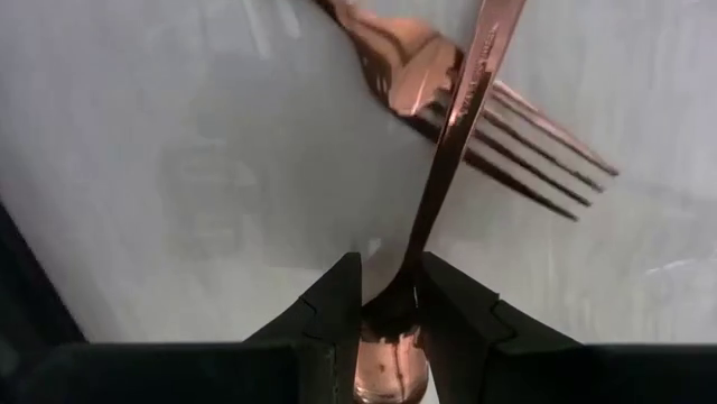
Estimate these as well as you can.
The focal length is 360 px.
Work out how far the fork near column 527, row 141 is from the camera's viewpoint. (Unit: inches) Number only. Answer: 4
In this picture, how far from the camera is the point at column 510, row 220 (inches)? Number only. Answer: 4
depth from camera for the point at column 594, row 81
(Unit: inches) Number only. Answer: 4
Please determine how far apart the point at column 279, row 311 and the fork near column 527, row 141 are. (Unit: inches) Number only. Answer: 3
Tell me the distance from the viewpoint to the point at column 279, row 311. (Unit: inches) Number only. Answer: 4
